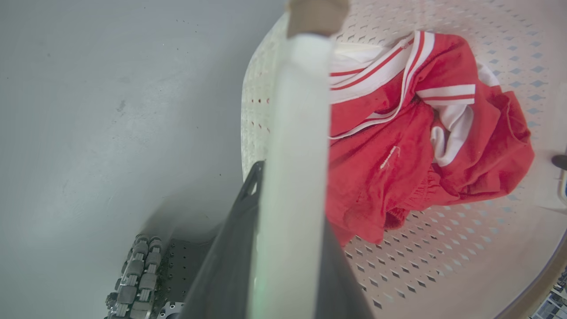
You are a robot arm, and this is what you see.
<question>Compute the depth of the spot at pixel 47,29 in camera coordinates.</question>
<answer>10.7 inches</answer>
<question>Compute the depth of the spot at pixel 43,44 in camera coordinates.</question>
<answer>10.8 inches</answer>
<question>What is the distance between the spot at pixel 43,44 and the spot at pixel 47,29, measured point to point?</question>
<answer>0.9 inches</answer>
